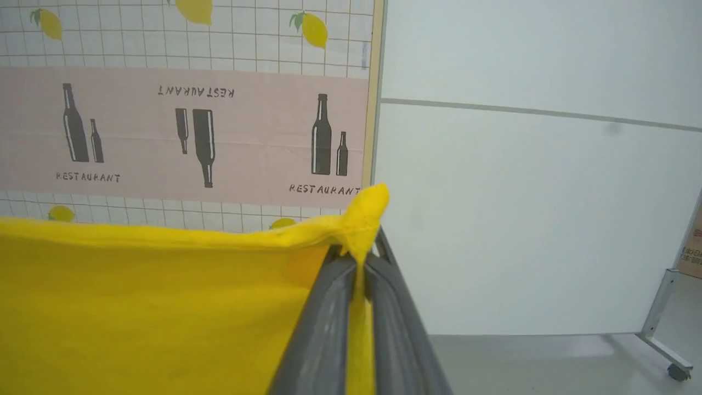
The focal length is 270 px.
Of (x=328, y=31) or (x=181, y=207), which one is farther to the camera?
(x=181, y=207)

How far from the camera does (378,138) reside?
78.3 cm

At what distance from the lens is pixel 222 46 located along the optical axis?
0.591m

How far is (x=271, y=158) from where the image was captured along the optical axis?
65.1 centimetres

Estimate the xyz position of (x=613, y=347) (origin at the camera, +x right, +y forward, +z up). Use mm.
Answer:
(1072, 1053, -613)

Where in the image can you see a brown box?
(691,246)

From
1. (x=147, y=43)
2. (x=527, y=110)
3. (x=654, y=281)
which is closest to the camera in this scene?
(x=147, y=43)

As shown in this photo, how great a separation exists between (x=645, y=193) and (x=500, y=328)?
67.1cm

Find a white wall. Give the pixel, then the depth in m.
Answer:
[521,220], 0.880 m

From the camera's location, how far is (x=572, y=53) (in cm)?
76.0

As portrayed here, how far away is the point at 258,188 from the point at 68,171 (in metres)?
0.477

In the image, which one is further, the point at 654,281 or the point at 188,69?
the point at 654,281

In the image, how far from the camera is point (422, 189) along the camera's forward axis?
33.37 inches

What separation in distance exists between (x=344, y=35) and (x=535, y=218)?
0.803m

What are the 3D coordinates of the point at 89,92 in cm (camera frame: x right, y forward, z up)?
(-60.6, 59.6, 24.4)

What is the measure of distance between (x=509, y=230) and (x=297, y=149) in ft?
2.383

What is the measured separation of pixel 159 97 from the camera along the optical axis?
60.9cm

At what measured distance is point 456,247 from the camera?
2.945 feet

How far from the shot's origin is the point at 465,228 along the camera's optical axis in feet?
2.895
